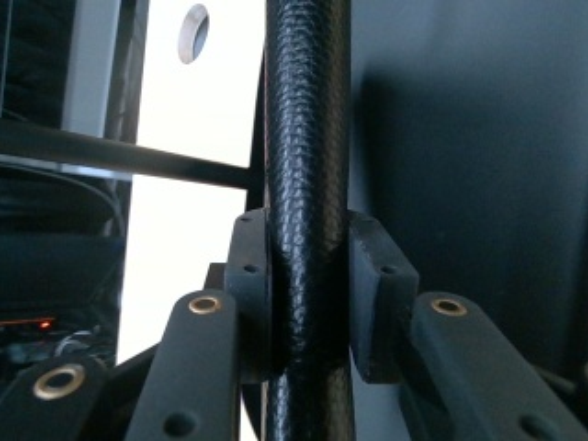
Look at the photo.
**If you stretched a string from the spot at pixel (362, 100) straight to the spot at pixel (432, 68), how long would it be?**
about 36 mm

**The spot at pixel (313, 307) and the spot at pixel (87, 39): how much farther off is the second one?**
about 1209 mm

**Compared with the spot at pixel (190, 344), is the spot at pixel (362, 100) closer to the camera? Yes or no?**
no

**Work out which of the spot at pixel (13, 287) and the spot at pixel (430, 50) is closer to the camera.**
the spot at pixel (430, 50)

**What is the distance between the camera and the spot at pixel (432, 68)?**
about 182 mm

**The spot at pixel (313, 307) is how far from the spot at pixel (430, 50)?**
about 145 mm

